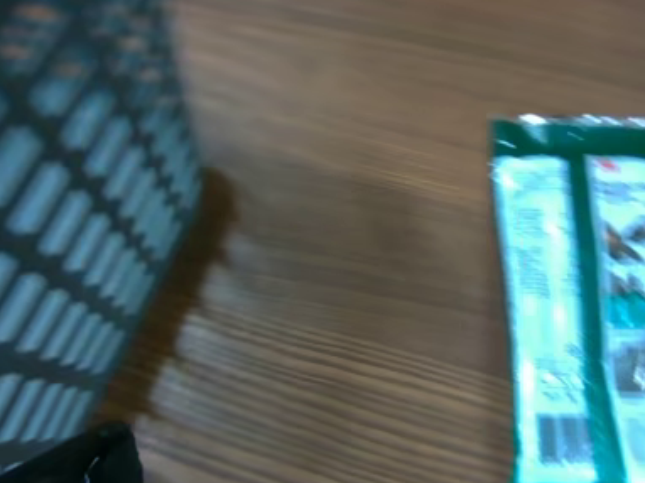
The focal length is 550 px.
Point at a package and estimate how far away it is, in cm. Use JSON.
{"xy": [605, 392], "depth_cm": 36.1}
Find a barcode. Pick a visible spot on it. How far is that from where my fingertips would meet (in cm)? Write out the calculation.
Where the fingertips would meet: at (400, 451), depth ≈ 9.5 cm
Barcode: at (561, 429), depth ≈ 34.8 cm
Forward = object depth - fingertip depth = 34.8 - 9.5 = 25.3 cm
Right of the fingertips ≈ 10.0 cm
Down from the fingertips ≈ 7.6 cm
Total distance = √(forward² + right² + down²) = √(25.3² + 10.0² + 7.6²) = 28.2 cm
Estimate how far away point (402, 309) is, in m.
0.387
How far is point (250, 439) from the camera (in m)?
0.347
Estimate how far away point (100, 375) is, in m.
0.311
